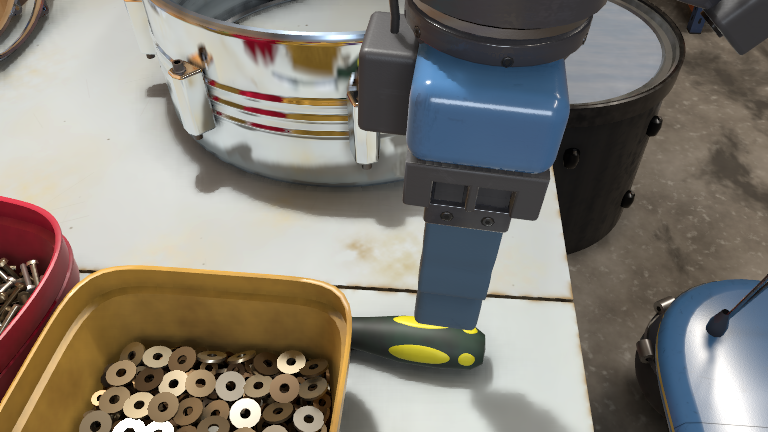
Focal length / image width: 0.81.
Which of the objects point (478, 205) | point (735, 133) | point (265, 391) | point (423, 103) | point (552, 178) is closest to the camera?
point (423, 103)

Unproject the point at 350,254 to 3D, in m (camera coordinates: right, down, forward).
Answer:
(-0.025, 0.029, 0.468)

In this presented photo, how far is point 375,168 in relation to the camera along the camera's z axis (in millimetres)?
506

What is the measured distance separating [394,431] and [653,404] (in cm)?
90.8

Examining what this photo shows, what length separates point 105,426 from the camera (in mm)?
346

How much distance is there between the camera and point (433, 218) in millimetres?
232

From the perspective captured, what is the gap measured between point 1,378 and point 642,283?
133.2cm

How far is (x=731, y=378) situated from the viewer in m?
0.935

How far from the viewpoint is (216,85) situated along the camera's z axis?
47.6 cm

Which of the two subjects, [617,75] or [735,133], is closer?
[617,75]

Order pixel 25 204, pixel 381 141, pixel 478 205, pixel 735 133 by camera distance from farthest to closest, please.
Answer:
pixel 735 133, pixel 381 141, pixel 25 204, pixel 478 205

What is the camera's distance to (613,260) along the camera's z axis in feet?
4.767

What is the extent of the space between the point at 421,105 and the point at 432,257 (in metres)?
0.076

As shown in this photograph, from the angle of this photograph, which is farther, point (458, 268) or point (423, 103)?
point (458, 268)

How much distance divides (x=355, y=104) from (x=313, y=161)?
80mm

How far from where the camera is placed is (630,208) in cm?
157.2

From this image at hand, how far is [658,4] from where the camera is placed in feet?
7.603

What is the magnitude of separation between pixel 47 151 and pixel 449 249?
1.502 feet

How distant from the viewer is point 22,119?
1.947 ft

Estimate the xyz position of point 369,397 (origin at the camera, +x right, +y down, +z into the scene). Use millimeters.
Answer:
(-9, 112, 386)

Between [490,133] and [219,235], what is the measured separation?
0.332 meters

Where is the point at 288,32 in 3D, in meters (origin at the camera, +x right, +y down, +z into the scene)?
(-0.064, -0.124, 0.424)

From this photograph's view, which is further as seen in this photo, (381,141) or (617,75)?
(617,75)
